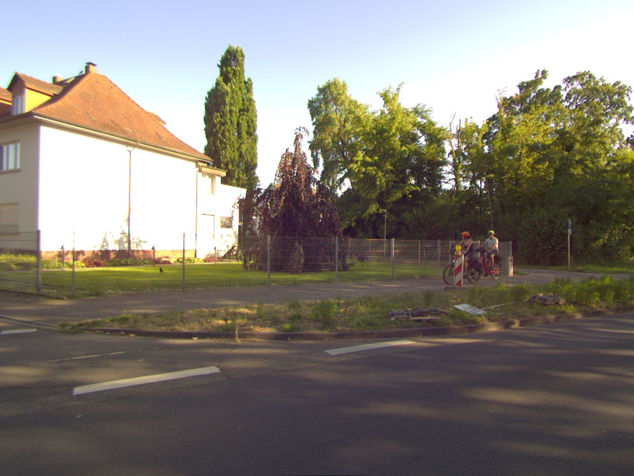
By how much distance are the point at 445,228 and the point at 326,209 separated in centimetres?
1876

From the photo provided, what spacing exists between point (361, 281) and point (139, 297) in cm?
653

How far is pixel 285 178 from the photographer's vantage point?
19.3m

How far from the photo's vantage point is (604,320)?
7421mm

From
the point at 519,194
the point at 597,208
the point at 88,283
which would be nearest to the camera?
the point at 88,283

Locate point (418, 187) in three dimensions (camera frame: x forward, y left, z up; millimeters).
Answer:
(39221, -10278, 4961)

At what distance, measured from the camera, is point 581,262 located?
2630cm

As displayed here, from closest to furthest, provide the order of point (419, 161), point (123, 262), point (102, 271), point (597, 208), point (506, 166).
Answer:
point (102, 271) < point (123, 262) < point (597, 208) < point (506, 166) < point (419, 161)

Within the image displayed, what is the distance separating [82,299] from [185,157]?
64.7 feet

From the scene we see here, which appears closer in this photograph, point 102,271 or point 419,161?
point 102,271

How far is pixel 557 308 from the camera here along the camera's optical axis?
27.3 feet

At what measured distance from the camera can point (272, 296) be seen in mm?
9329

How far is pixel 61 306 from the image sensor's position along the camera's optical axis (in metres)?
8.05

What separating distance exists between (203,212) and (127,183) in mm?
6278

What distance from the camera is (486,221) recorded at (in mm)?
33343

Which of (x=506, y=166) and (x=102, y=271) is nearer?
(x=102, y=271)

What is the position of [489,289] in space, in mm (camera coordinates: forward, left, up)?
(9666, -4331, -1250)

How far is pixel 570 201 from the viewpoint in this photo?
91.9 ft

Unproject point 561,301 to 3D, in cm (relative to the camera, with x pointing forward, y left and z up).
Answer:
(869, -557, -139)

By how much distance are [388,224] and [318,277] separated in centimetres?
2617

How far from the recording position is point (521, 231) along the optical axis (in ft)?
92.6

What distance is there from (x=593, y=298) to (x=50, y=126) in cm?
2348

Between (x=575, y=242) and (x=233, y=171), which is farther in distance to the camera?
(x=233, y=171)
